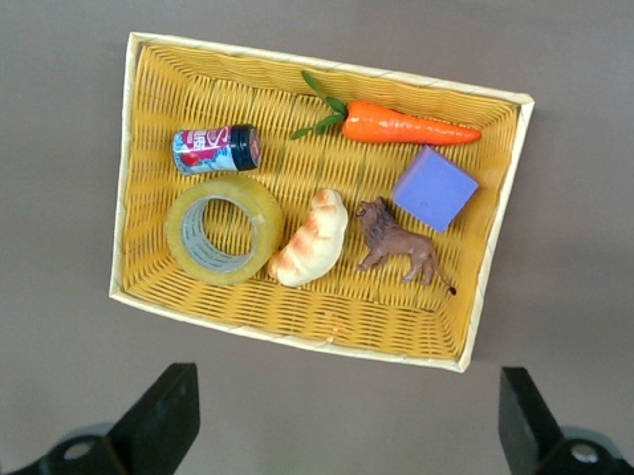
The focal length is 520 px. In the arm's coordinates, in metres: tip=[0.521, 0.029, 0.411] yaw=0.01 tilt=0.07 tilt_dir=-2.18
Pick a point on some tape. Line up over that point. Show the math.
Tape: pixel (196, 255)
Spot straight below the gripper: (388, 183)
Offset right in the picture ≈ -0.204 m
Offset up in the picture ≈ -0.070 m
Picture right, in the arm's axes = (cos(yaw), sin(yaw)) = (cos(0.01), sin(0.01)) = (1.000, 0.010)
Picture up, in the arm's axes = (-sin(yaw), cos(yaw)) = (-0.010, 1.000)
Move = offset right × picture right + offset up × picture up = -0.204 × (1.000, 0.010) + (-0.070) × (-0.010, 1.000) = (-0.203, -0.072) m
Goal = tip + move = (0.521, 0.029) + (-0.203, -0.072) = (0.318, -0.043) m
Distance to move = √((-0.203)² + (-0.072)²) = 0.215 m
Lined up already (within 0.02 m)? 0.215 ≥ 0.02, so no
